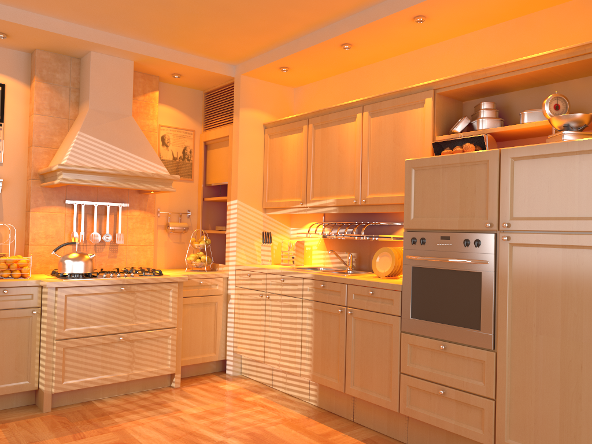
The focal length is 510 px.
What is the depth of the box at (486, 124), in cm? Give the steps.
Edge pixels: (470, 125), (504, 121)
Real size ≈ 21.1 cm
Apparent size = sqrt((504 - 470)^2 + (125 - 121)^2) = 34 px
Distance = focal length * real size / apparent size = 510 * 21.1 / 34 = 316.5 cm
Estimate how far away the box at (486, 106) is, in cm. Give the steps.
Edge pixels: (474, 108), (495, 105)
Real size ≈ 13.3 cm
Apparent size = sqrt((495 - 474)^2 + (108 - 105)^2) = 21 px
Distance = focal length * real size / apparent size = 510 * 13.3 / 21 = 323.0 cm
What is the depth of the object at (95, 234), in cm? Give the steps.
Edge pixels: (95, 204), (95, 244)
Real size ≈ 32.3 cm
Apparent size = 244 - 204 = 40 px
Distance = focal length * real size / apparent size = 510 * 32.3 / 40 = 411.8 cm
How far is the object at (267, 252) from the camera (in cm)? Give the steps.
Edge pixels: (266, 243), (267, 264)
Real size ≈ 18.6 cm
Apparent size = sqrt((267 - 266)^2 + (264 - 243)^2) = 21 px
Distance = focal length * real size / apparent size = 510 * 18.6 / 21 = 451.7 cm
